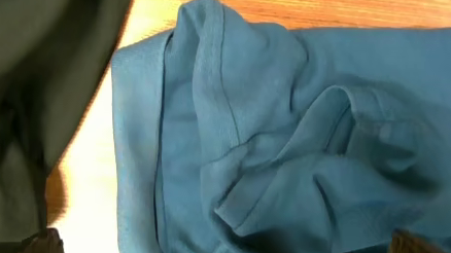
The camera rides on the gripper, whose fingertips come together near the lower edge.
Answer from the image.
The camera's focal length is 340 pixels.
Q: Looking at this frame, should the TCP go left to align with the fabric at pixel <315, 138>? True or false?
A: false
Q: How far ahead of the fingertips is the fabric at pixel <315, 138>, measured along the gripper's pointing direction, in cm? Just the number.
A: 14.0
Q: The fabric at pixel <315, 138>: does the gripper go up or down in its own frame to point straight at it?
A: down
